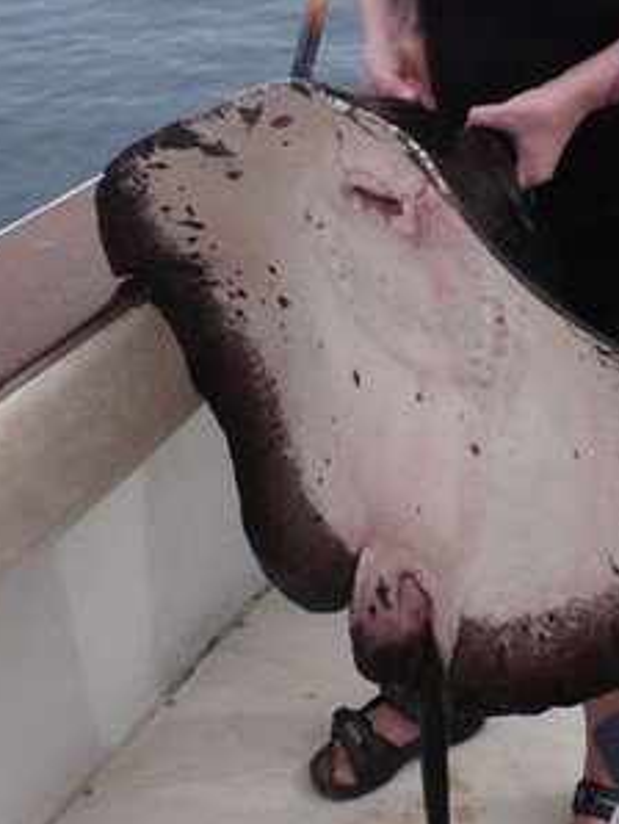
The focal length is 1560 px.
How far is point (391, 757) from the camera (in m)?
2.076
